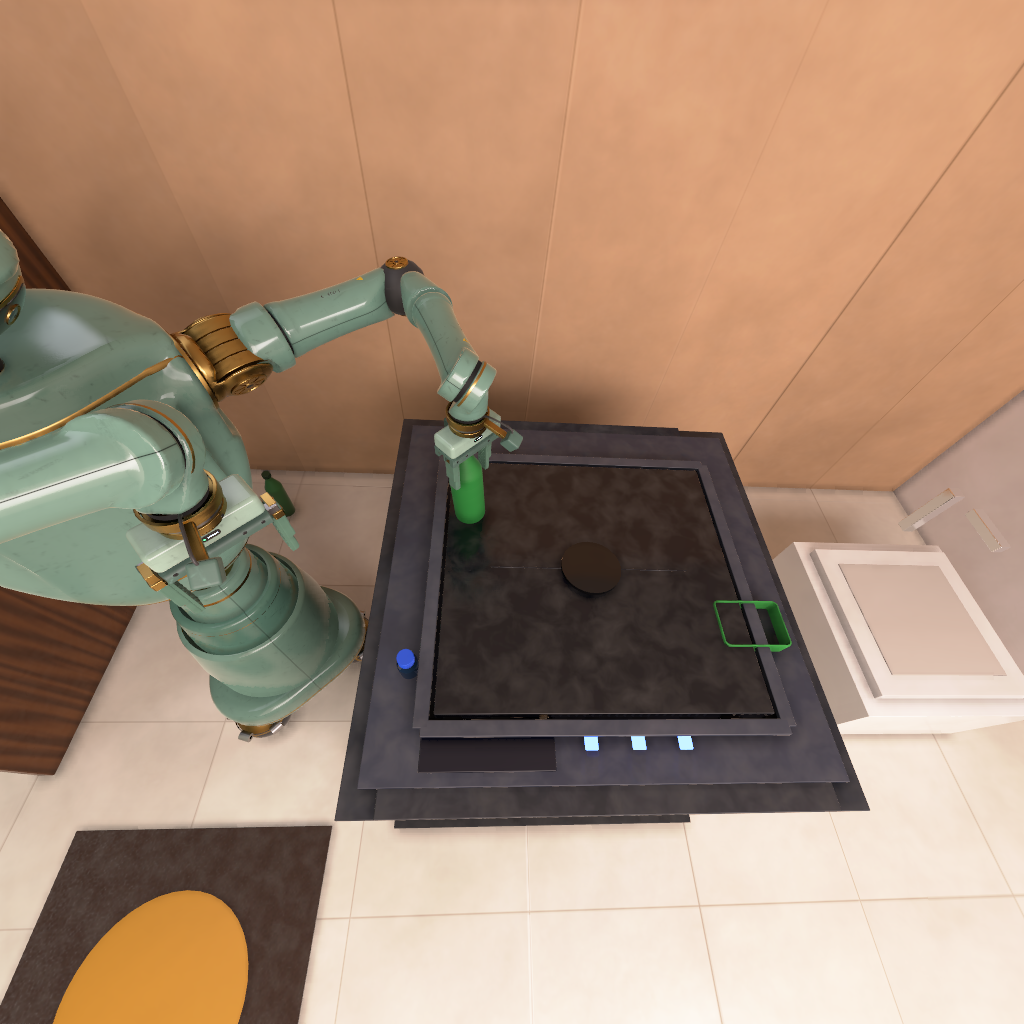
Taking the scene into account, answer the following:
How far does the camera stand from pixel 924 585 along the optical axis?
5.062ft

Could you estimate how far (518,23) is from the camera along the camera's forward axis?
0.93 metres

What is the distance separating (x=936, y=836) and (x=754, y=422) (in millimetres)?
1539

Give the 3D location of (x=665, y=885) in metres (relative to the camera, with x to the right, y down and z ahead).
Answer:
(0.457, 1.112, 1.325)

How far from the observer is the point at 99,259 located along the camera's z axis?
1.30 metres

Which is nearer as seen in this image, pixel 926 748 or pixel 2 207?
pixel 2 207

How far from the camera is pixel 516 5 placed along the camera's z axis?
2.967ft

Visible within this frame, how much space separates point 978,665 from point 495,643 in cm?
162.0

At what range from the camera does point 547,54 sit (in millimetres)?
963

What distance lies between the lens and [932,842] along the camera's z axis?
143.8cm

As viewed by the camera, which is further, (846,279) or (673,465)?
(846,279)

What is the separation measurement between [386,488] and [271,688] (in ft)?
3.36

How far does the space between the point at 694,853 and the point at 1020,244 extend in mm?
2059

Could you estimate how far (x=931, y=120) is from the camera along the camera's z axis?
3.497 feet

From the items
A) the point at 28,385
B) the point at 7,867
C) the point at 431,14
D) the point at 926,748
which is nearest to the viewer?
the point at 28,385

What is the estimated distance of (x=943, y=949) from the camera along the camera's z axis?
1.29 metres

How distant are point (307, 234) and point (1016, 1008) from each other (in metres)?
2.92

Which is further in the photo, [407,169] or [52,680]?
[52,680]

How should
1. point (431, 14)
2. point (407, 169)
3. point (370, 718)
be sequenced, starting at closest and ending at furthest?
1. point (370, 718)
2. point (431, 14)
3. point (407, 169)

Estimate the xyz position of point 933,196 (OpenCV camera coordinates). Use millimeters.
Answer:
(1135, -849, 1198)

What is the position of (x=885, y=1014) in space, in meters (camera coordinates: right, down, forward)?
(1.011, 1.360, 1.204)

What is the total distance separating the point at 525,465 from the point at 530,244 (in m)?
0.71

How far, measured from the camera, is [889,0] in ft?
2.98
